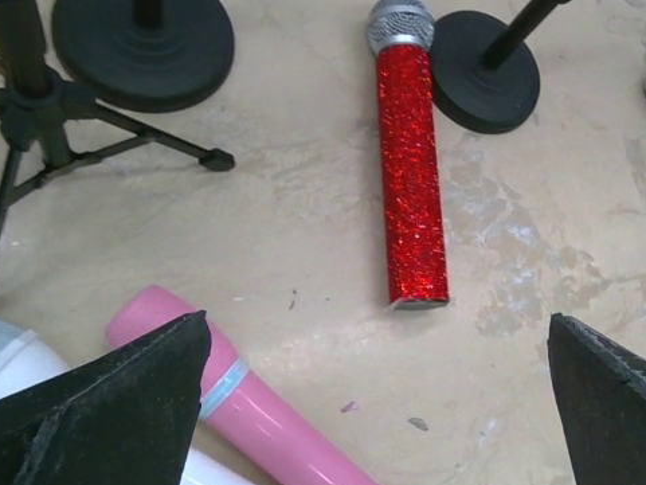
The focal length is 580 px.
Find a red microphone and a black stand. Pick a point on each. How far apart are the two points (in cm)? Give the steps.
Red microphone: at (402, 23), depth ≈ 41.1 cm
Black stand: at (141, 20), depth ≈ 35.4 cm
Difference across the image ≈ 16.1 cm
Depth difference = 41.1 - 35.4 = 5.7 cm
Distance = √(difference across the image² + depth difference²) = √(16.1² + 5.7²) = 17.1 cm
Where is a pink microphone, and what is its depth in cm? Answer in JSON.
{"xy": [247, 413], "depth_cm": 30.1}
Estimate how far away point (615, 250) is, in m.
0.483
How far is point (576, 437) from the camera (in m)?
0.123
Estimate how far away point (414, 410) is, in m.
0.373
